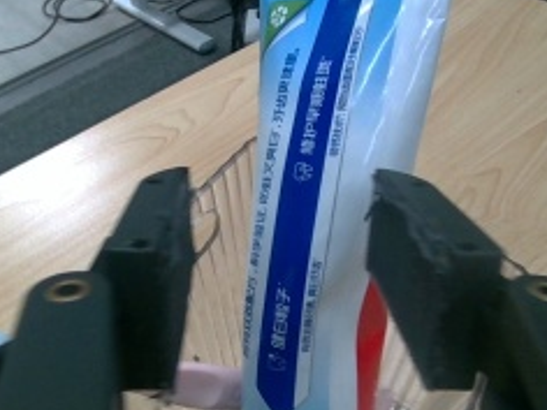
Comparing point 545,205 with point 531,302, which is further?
point 545,205

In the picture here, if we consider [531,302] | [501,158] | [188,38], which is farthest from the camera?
[188,38]

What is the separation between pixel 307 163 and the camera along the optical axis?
0.402 feet

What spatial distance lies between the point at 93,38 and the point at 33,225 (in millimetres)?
1472

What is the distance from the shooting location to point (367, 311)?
13.5 centimetres

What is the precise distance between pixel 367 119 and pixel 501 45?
1.133 feet

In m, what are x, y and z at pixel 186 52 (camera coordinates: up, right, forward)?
(0.463, -0.265, 1.524)

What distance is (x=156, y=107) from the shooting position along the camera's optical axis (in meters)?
0.361

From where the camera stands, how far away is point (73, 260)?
0.880 feet

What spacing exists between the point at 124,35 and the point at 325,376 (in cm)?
164.8

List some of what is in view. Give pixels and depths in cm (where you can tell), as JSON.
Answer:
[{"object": "clear plastic holder", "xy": [216, 218]}, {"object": "toothpaste box", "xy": [339, 172], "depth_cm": 12.0}]

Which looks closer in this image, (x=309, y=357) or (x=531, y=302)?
(x=531, y=302)

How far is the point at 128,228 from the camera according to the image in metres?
0.085

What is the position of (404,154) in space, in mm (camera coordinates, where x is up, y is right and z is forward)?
(11, 28, 111)

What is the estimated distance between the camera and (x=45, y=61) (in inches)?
59.20

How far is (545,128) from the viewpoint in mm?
337

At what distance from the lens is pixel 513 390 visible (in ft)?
0.225

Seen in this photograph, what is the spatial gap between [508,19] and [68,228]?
0.385 metres
